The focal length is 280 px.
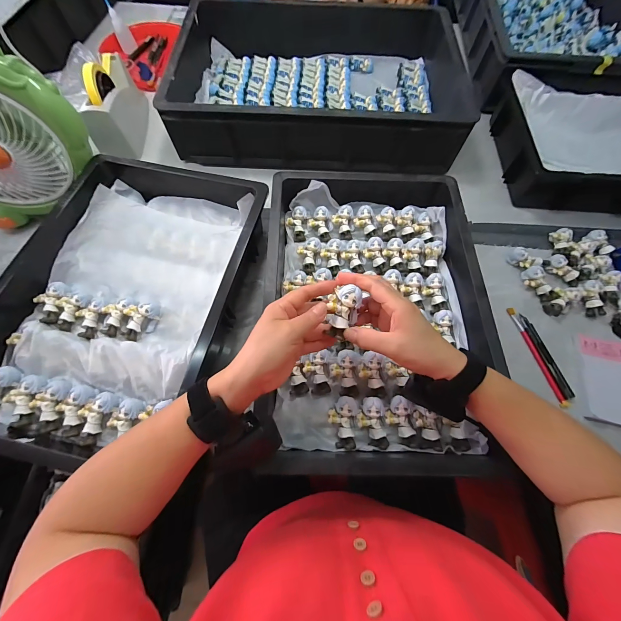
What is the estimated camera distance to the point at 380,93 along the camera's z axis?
661mm

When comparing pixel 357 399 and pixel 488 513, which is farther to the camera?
pixel 488 513

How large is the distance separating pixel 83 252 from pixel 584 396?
31.54 inches

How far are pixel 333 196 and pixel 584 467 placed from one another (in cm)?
48.0

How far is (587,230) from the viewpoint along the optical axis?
0.522 meters

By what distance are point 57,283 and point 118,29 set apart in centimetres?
73.7

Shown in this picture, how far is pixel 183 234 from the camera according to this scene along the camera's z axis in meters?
0.492

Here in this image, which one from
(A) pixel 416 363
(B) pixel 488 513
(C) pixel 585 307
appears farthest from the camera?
(B) pixel 488 513

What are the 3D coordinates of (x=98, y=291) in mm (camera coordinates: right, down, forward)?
(-339, -31, 445)

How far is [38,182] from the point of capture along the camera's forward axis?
1.736ft

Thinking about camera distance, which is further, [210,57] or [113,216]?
[210,57]

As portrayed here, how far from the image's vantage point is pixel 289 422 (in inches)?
14.86

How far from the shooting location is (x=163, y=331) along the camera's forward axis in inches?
16.57

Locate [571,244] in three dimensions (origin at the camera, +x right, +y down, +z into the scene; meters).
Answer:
(0.468, -0.118, 0.498)

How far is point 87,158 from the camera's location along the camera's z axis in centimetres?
46.9

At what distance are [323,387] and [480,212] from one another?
541mm

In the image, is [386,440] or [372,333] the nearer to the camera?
[372,333]

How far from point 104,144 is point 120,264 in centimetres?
30.7

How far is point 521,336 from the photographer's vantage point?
1.498ft

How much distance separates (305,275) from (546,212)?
51.0 centimetres

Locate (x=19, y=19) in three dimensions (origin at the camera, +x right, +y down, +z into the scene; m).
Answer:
(-0.619, -0.619, 0.591)

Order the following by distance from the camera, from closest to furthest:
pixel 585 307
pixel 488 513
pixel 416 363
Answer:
pixel 416 363 < pixel 585 307 < pixel 488 513

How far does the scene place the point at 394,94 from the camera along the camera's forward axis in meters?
0.662
